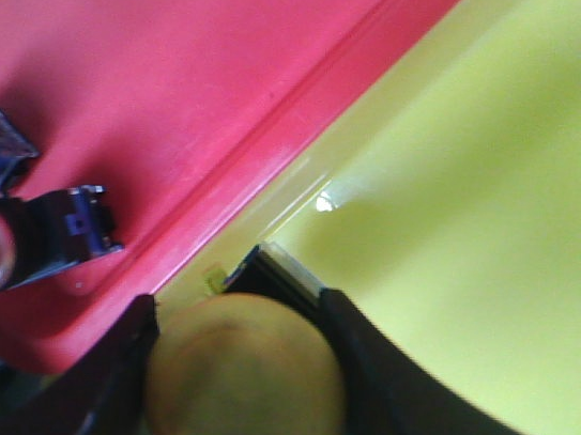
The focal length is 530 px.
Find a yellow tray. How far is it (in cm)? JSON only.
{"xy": [453, 214], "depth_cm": 19.1}
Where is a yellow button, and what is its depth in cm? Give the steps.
Pixel: (244, 378)
Edge pixels: (148, 376), (341, 376)
Size in the image = 341 - 148 = 193 px
True size ≈ 3.4 cm
Distance from the camera = focal length · true size / size in the image = 530 · 3.4 / 193 = 9.3 cm
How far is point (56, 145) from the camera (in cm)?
23.5
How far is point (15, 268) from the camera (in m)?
0.170
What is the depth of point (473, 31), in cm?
18.4
